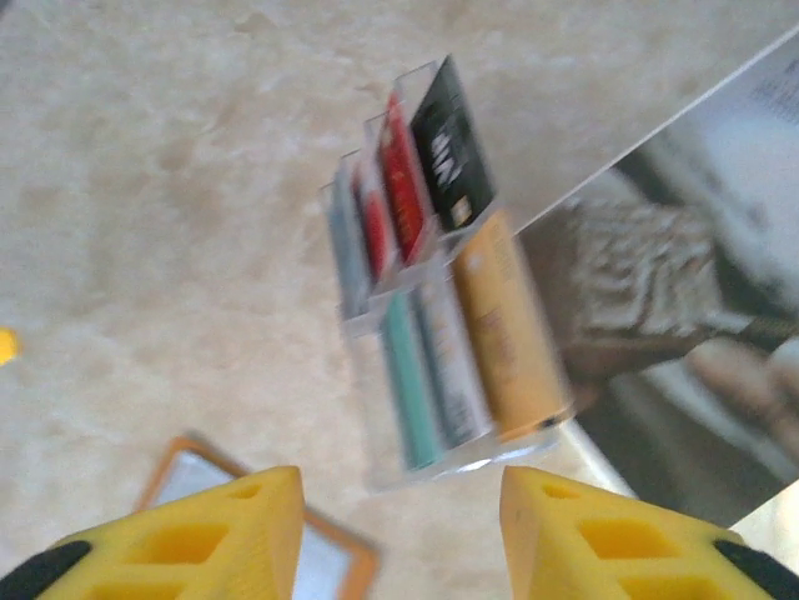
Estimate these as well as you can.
### what's the forward distance to the brochure seen at (698, 250) from the fingertips along the approach axis
6.5in

### Which way must you shift to be aligned with the brochure seen at (698, 250): left or right?
Right

